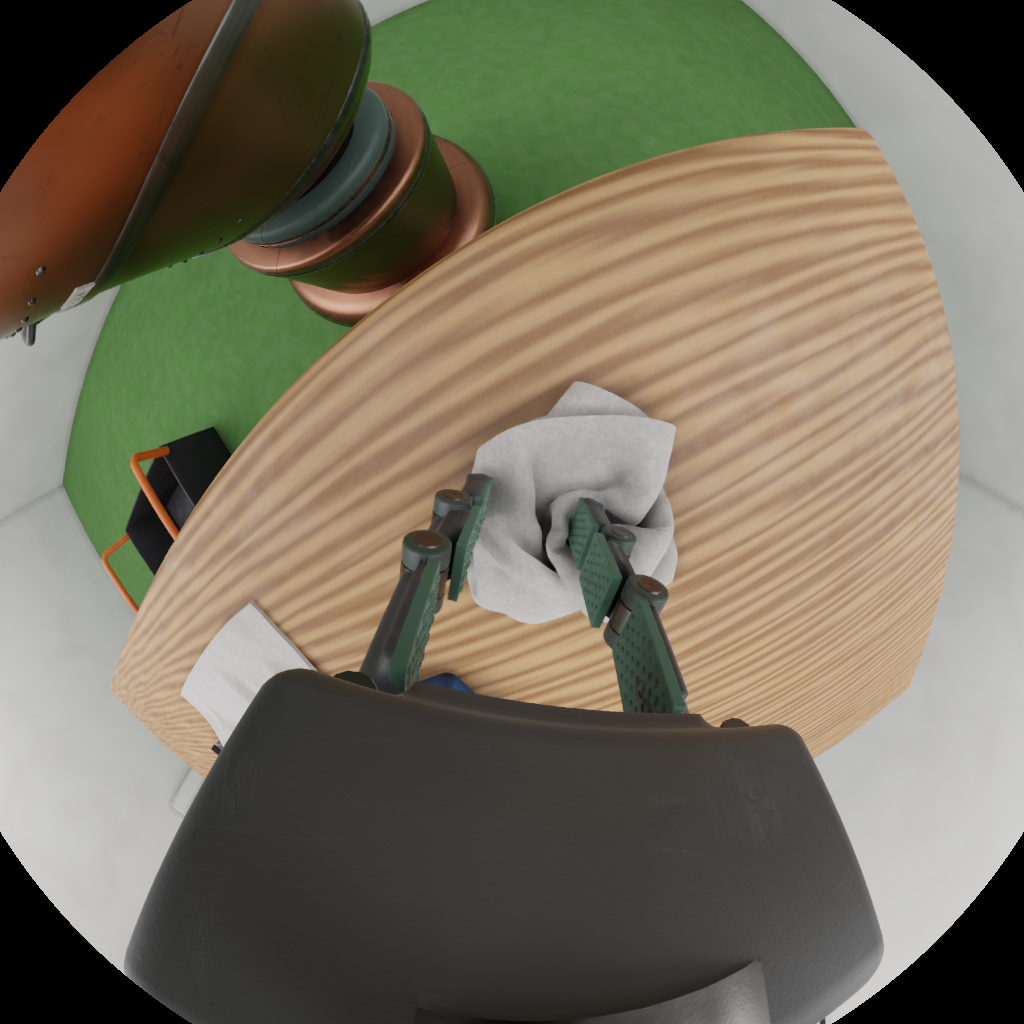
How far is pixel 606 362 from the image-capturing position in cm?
18.3

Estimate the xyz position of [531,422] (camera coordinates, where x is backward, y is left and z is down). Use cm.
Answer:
(-16.9, -0.9, -4.2)

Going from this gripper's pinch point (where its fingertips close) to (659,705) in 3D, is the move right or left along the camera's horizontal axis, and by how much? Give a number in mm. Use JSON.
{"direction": "right", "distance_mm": 26}

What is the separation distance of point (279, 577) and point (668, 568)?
291mm

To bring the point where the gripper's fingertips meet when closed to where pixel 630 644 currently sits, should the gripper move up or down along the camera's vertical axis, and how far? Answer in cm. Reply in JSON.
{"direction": "down", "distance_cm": 3.4}

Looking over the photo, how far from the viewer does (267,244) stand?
0.334 m

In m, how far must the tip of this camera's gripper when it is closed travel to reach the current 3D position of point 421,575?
0.082

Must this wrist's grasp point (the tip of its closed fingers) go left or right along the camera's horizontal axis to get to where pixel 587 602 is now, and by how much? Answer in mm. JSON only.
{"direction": "right", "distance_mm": 20}

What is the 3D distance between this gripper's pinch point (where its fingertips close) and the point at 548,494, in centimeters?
3.0

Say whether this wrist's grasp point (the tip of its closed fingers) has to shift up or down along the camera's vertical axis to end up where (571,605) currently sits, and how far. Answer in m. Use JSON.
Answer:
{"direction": "down", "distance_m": 0.047}

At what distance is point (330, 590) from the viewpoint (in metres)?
0.252

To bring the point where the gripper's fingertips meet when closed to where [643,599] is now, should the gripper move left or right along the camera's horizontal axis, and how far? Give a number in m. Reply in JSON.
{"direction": "right", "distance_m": 0.033}

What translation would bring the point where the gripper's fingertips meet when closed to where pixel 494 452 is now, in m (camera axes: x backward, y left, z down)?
(-0.009, 0.018, -0.036)

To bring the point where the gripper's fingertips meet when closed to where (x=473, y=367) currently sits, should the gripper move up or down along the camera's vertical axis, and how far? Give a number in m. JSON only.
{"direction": "up", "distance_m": 0.085}

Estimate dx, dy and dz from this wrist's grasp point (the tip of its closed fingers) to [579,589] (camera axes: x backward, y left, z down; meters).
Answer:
(-0.001, -0.023, 0.031)

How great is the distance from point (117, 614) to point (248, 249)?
2550 millimetres

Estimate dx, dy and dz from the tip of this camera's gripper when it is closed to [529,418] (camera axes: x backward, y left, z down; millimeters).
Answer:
(-27, 0, -58)

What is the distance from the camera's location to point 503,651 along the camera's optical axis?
26.7 cm

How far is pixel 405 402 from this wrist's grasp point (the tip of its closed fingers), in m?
0.101

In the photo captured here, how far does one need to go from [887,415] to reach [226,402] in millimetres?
1478
